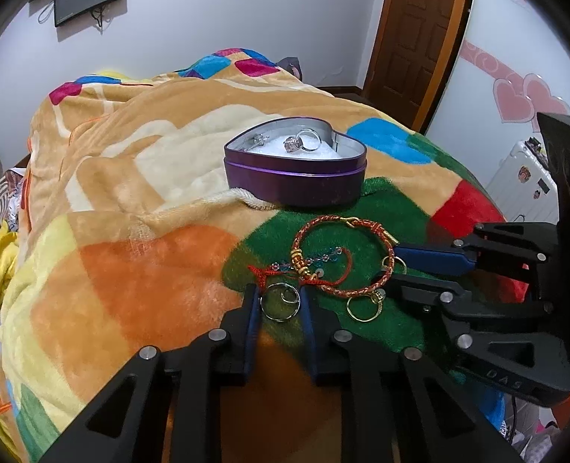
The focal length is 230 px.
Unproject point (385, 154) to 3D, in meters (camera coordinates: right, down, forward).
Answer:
(0.101, -0.077, 0.208)

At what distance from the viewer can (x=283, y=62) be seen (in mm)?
1160

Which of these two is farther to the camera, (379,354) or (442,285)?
(442,285)

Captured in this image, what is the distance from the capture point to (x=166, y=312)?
0.268ft

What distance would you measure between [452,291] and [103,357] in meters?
0.16

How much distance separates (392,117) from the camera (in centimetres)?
166.3

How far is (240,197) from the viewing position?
0.15 m

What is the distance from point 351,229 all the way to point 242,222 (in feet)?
0.23

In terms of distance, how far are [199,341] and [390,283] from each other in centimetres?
10.0

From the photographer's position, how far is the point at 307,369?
8.7 cm

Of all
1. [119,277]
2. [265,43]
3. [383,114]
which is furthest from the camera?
[265,43]

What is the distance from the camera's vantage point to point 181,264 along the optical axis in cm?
11.6

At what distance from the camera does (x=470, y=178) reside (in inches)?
8.80

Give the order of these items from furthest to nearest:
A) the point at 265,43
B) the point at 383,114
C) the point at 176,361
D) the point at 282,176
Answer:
the point at 265,43 > the point at 383,114 > the point at 282,176 > the point at 176,361

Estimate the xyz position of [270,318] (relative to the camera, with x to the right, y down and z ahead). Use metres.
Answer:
(-0.007, 0.041, 0.104)

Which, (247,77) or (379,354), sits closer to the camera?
(379,354)

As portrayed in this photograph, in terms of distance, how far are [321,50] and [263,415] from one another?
6.473ft

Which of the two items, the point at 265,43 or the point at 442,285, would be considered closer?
the point at 442,285

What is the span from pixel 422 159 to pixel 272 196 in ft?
0.57

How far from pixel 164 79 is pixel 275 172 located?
710 millimetres

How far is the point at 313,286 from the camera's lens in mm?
117

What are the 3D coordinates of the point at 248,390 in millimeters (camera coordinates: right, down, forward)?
(-14, 61, 73)

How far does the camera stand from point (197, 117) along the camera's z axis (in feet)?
0.74
